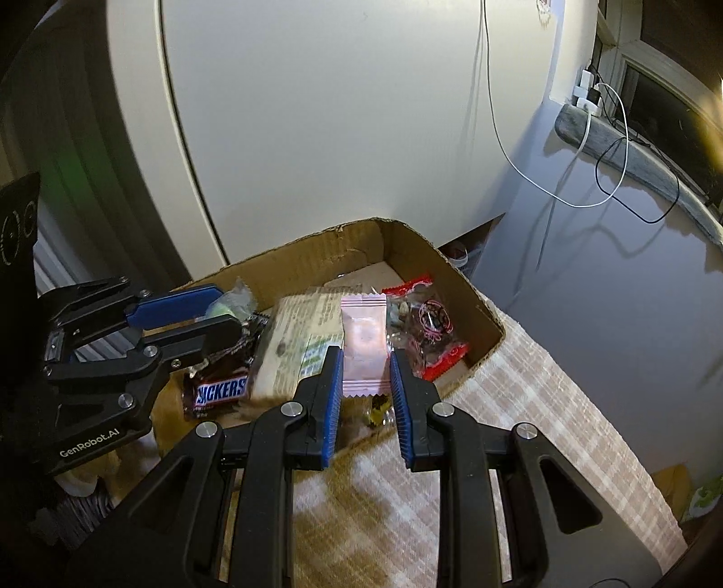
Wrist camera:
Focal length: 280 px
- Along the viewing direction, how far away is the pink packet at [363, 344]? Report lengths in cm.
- I'd estimate 13 centimetres.
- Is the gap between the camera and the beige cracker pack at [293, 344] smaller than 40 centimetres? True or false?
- True
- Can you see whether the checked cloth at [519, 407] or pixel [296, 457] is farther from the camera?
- The checked cloth at [519, 407] is more distant.
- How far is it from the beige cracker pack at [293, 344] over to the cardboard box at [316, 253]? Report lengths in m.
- Looks like 0.10 metres.
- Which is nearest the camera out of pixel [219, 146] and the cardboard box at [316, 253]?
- Pixel [219, 146], I think.
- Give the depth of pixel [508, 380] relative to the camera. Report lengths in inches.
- Looks like 9 inches.
